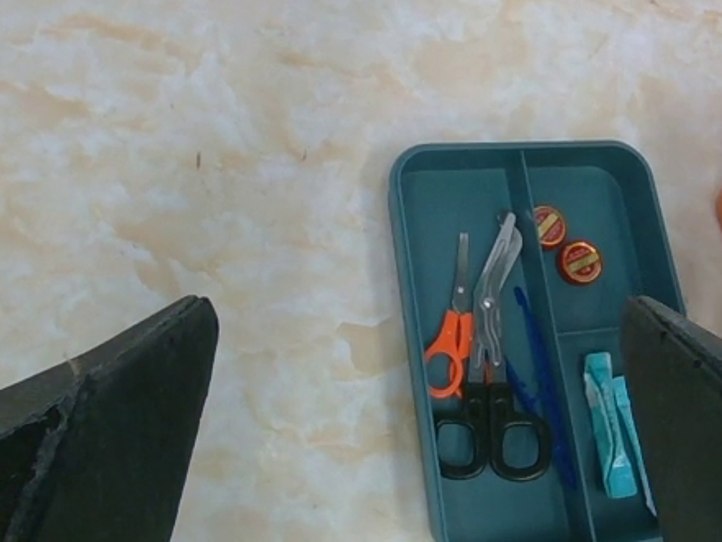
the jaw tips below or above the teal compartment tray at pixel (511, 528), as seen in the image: above
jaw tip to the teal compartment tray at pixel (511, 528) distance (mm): 247
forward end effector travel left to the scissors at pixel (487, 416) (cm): 7.4
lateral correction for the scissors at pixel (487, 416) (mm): right: 36
